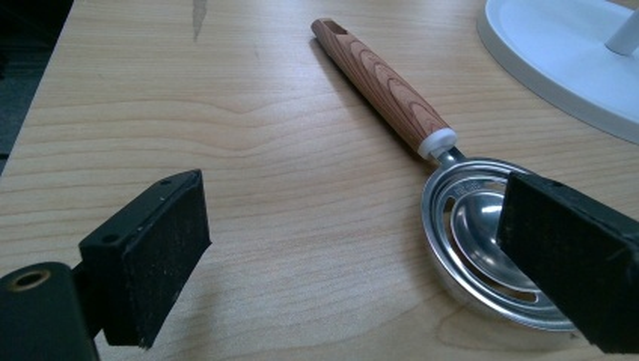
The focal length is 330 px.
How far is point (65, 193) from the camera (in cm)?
12.3
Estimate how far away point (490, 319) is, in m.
0.12
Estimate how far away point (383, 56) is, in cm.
21.4
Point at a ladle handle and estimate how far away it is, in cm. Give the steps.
Pixel: (403, 107)
Endpoints: (367, 98), (395, 73)
Apparent size = √((395 − 367)² + (98 − 73)²) = 38 px
True size ≈ 1.9 cm
Distance from the camera = focal length × true size / apparent size = 330 × 1.9 / 38 = 16.5 cm
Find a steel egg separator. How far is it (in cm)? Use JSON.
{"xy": [461, 196], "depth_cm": 13.7}
